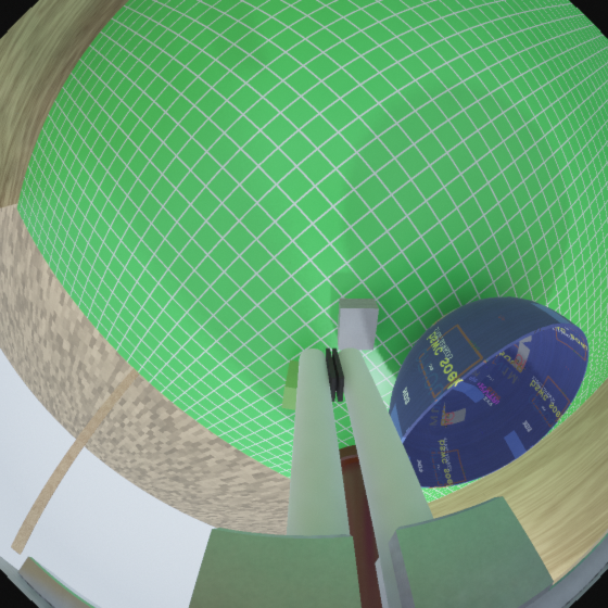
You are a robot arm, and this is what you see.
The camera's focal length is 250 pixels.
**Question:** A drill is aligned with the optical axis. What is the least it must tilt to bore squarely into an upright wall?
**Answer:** 65 deg

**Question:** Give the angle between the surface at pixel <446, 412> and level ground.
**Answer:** 51 deg

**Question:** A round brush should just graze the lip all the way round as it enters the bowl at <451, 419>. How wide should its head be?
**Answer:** 20.0 centimetres

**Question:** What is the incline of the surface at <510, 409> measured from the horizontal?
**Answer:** 71 deg

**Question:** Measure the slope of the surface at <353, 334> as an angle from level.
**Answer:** 0 deg

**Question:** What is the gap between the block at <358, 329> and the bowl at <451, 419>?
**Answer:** 3.0 centimetres

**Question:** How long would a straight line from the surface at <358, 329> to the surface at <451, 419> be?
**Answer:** 18.7 centimetres

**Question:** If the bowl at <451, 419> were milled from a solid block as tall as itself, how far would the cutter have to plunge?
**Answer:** 10.5 centimetres

